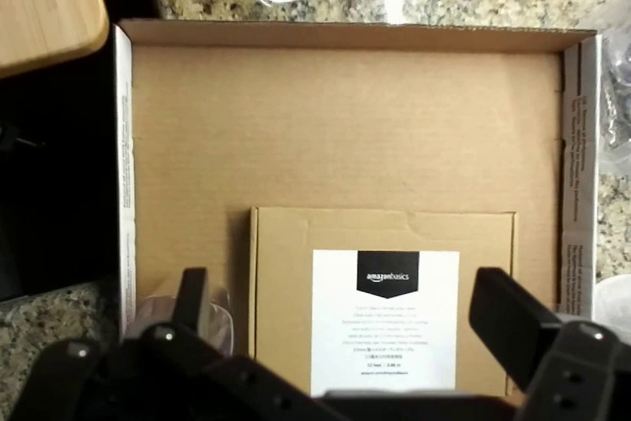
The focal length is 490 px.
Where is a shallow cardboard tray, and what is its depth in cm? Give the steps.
Pixel: (356, 120)
Edge pixels: (119, 184), (595, 194)
Span in the image = √((595 - 119)² + (194 - 184)²) = 476 px
Physical span ≈ 40.6 cm
Depth = focal length · physical span / span in the image = 490 · 40.6 / 476 = 41.8 cm
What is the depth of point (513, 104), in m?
0.45
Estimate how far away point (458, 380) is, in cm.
42.8
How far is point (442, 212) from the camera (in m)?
0.42
